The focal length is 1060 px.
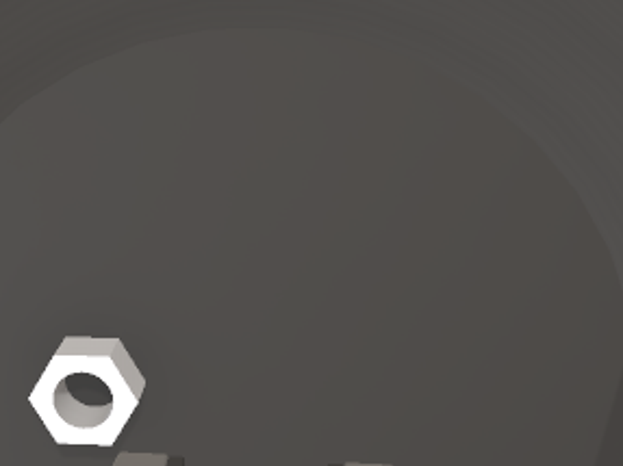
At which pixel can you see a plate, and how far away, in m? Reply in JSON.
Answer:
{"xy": [294, 191], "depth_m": 0.176}

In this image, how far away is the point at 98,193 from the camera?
17.6 centimetres

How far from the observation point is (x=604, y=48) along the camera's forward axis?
6.41 inches

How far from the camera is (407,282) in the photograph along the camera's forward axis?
0.590 feet

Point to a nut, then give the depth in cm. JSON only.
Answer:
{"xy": [77, 415], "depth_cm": 18.2}

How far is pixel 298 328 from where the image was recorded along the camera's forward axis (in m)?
0.18

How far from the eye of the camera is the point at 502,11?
0.16 meters
